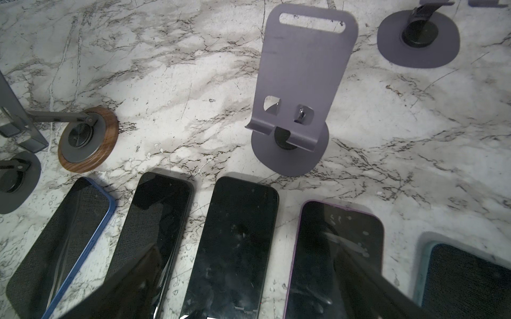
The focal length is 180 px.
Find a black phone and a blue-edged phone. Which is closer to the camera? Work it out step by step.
Black phone: at (235, 243), depth ≈ 17.9 cm
Blue-edged phone: at (69, 229), depth ≈ 22.1 cm
Comparison: 17.9 < 22.1
Answer: black phone
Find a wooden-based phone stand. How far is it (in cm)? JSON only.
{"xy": [87, 141], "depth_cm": 24.8}
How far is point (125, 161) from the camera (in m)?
0.241
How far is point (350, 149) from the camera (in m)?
0.193
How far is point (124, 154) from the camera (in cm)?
24.4
